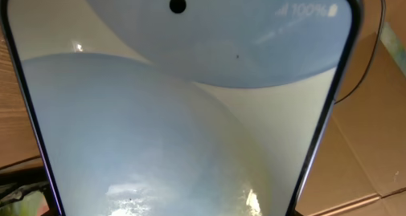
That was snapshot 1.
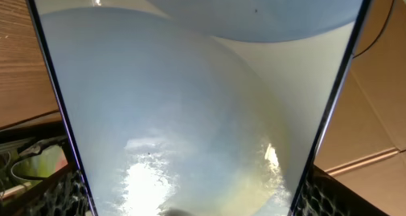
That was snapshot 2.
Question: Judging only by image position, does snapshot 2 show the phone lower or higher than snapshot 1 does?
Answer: Higher.

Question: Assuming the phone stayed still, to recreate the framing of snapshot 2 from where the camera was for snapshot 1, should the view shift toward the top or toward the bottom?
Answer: Toward the bottom.

